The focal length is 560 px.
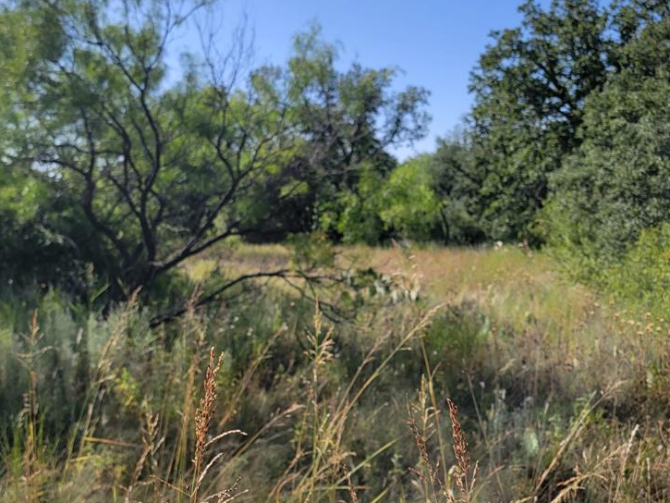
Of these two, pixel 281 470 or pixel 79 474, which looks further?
pixel 281 470

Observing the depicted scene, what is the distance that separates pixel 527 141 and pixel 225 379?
41.5ft

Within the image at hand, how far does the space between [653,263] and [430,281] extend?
3.47 metres

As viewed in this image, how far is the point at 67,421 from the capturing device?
113 inches

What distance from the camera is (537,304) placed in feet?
20.9

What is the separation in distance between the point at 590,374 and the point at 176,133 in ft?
12.0

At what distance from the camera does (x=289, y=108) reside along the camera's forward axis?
4.77 metres

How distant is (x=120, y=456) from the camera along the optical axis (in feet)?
7.58

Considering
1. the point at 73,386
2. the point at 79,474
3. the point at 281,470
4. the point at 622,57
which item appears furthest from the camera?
the point at 622,57

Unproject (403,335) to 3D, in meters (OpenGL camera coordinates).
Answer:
(0.47, -0.57, -3.89)

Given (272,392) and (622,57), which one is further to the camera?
(622,57)

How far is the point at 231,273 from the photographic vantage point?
5.96 meters

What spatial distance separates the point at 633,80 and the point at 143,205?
700 centimetres

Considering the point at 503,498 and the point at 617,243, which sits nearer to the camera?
the point at 503,498

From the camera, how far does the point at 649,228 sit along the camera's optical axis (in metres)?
6.55

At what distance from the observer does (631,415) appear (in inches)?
123

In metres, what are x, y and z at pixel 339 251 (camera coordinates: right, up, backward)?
(0.04, 0.01, -4.67)

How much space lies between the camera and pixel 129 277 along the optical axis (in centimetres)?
539

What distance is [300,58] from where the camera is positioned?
466 cm

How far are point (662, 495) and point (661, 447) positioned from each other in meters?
0.20

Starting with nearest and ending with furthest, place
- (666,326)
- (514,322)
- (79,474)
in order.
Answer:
(79,474) → (666,326) → (514,322)

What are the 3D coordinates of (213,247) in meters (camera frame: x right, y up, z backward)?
(-1.34, 0.05, -6.23)

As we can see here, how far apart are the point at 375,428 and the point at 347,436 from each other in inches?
10.0
